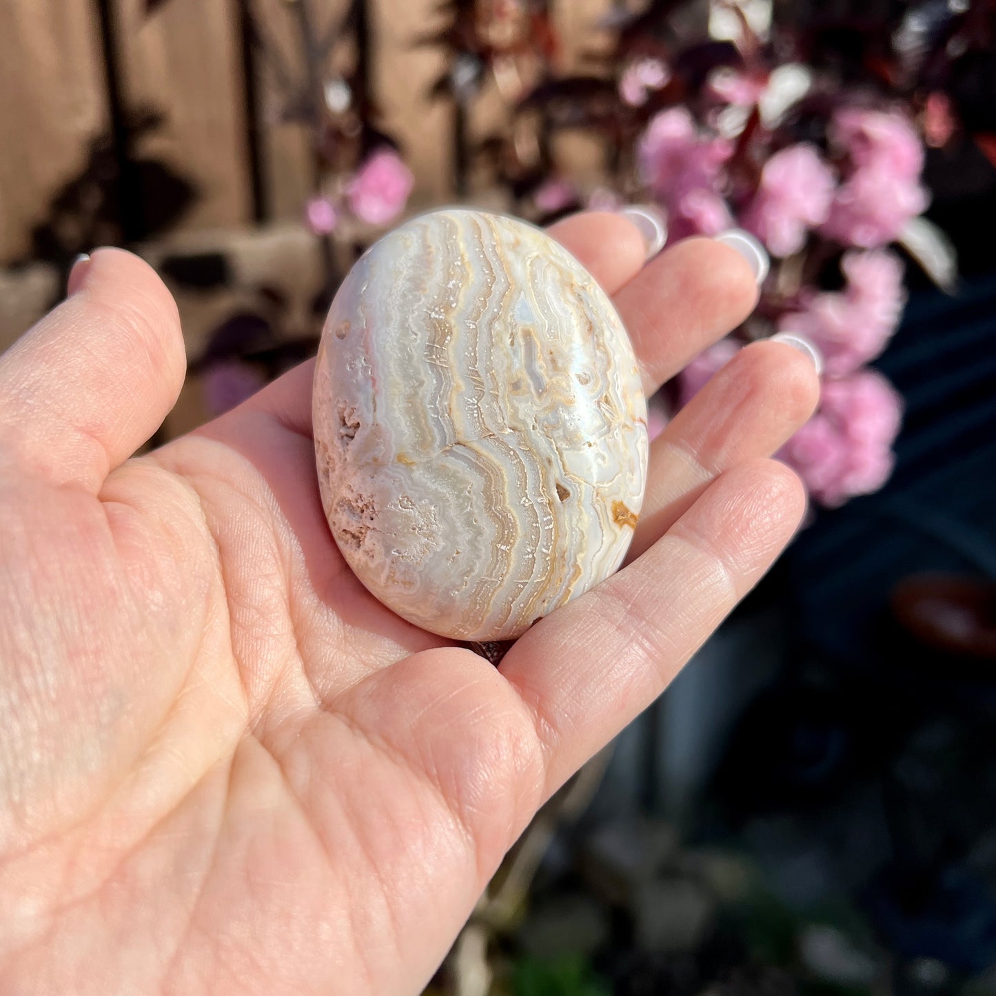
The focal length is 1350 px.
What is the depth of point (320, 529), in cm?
20.9
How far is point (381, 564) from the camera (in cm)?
19.6
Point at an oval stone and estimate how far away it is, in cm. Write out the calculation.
Location: (477, 424)
Endpoints: (456, 209), (495, 639)
Size in the image = √((495 - 456)² + (639 - 209)²) = 432 px
Actual size ≈ 6.2 cm
Depth = focal length · actual size / size in the image = 1350 · 6.2 / 432 = 19.4 cm
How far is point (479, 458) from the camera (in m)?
0.192
